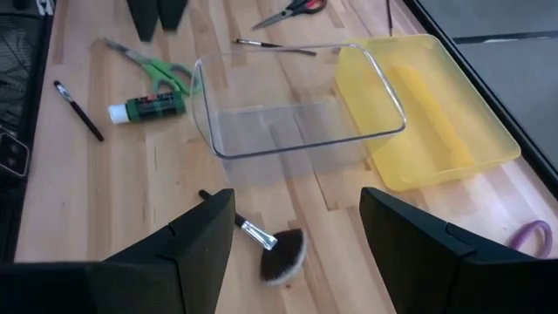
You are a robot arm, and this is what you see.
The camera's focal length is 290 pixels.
Question: What's the vertical misalignment between the gripper heading and the green scissors located at (158, 69), seen in the wrist cam?
Answer: Looks like 1.0in up.

Question: left or right of the gripper, the thin dark brush located at (78, 111)?
Answer: Pretty sure it's left.

Question: Does the green scissors located at (158, 69) appear on the right-hand side relative to the gripper? True or false?
Answer: False

Question: Is the broad brush located at (261, 240) further left than the gripper is? True or false?
Answer: True

Question: How far away from the viewer does the thin dark brush located at (78, 111) sit?
Answer: It's 15.9in away.

Question: Would the jaws have to travel up or down in the wrist-cam image to be aimed directly at the broad brush located at (261, 240)?
Answer: The answer is down.

